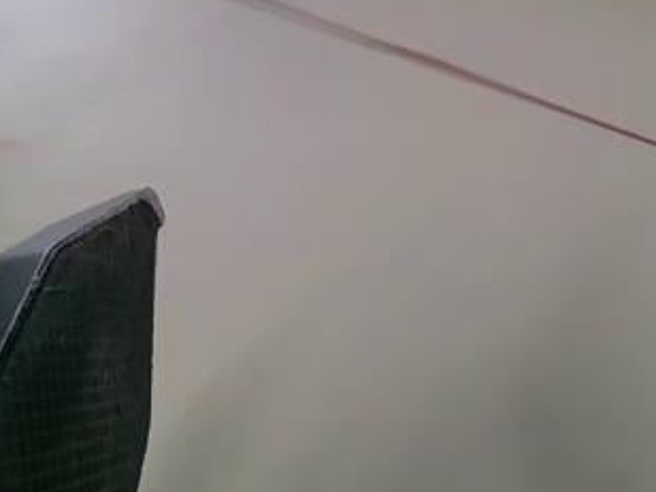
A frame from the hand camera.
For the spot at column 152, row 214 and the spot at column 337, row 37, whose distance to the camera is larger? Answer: the spot at column 337, row 37
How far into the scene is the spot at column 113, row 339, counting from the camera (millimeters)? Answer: 87 millimeters
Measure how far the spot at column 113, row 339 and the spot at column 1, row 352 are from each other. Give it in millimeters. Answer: 20 millimeters
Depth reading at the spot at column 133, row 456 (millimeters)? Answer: 87 millimeters
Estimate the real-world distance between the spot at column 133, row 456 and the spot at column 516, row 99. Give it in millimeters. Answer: 195 millimeters
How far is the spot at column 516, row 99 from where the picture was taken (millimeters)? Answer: 253 millimeters
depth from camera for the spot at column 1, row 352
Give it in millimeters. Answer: 67 millimeters
